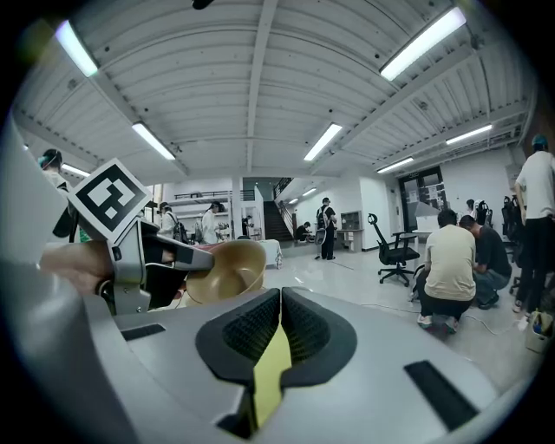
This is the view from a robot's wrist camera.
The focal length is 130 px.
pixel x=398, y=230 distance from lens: 408.2 cm
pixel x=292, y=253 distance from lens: 434.8 cm
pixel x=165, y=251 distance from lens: 11.4 cm
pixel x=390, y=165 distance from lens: 304.2 cm
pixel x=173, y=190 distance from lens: 422.0 cm
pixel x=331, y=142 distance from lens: 284.9 cm
